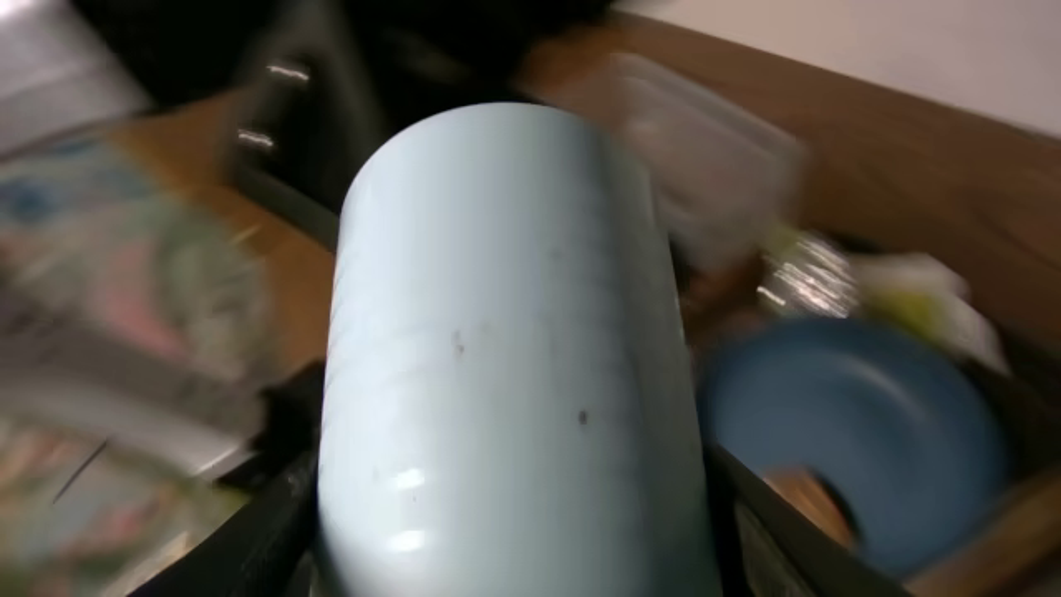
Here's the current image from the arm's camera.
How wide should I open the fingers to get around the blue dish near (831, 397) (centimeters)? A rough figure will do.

Side to side, the width of the blue dish near (831, 397) is about 12cm.

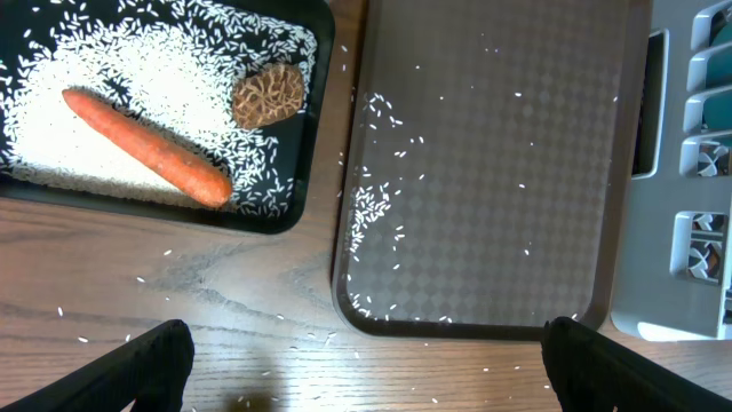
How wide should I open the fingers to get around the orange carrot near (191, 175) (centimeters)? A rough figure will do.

Side to side, the width of the orange carrot near (191, 175) is about 2cm.

